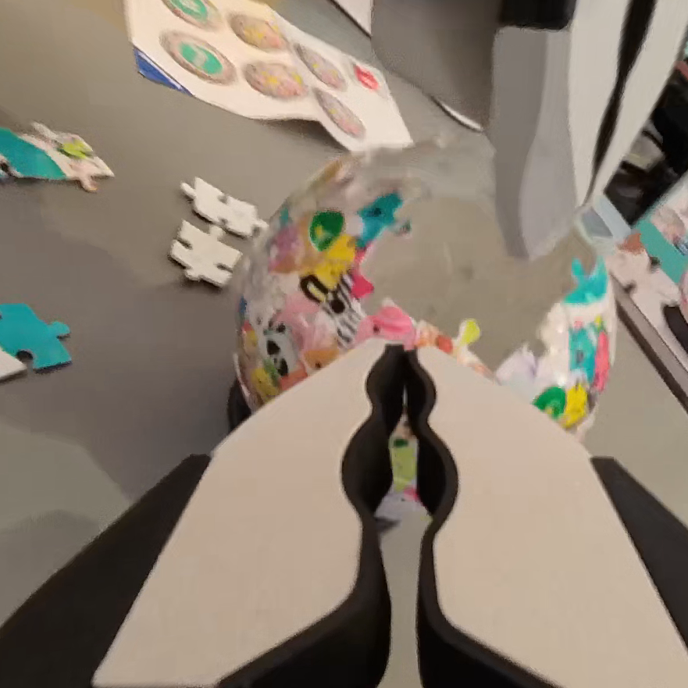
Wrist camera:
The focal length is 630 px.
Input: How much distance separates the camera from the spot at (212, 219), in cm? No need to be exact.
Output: approx. 32 cm
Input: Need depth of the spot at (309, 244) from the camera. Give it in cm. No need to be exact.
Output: approx. 18 cm
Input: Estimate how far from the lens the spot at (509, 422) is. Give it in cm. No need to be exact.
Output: approx. 10 cm
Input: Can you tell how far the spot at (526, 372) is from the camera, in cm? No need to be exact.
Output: approx. 16 cm
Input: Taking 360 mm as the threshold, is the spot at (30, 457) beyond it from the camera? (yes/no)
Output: no
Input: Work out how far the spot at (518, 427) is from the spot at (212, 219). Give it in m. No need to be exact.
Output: approx. 0.25 m
